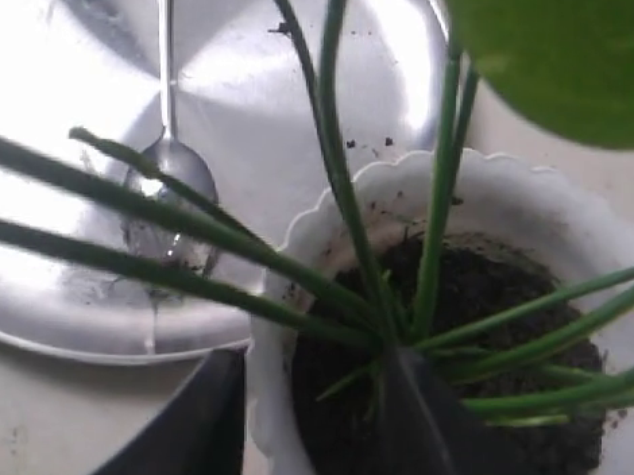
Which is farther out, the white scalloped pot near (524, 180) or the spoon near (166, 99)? The spoon
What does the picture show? A green-stemmed plant grows in a white scalloped pot of dark soil, next to a round metal plate with a spoon on it, with dark blurry gripper tips at the bottom.
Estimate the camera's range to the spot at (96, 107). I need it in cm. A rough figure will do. 29 cm
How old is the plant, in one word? Unknown
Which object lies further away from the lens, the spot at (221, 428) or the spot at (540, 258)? The spot at (540, 258)
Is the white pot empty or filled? Filled with dark soil
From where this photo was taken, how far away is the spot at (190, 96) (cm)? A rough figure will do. 30 cm
